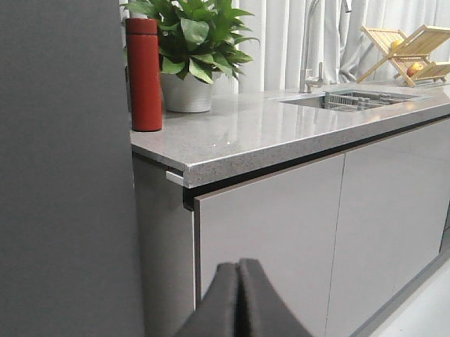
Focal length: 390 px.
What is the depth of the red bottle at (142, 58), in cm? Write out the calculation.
Physical span ~ 24.5 cm
Edge pixels: (140, 17), (148, 131)
Span in the image = sqrt((148 - 140)**2 + (131 - 17)**2) = 114 px
Depth = focal length * physical span / span in the image = 390 * 24.5 / 114 = 83.8 cm
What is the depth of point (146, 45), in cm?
83.3
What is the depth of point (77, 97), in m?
0.560
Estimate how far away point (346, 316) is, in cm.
136.8
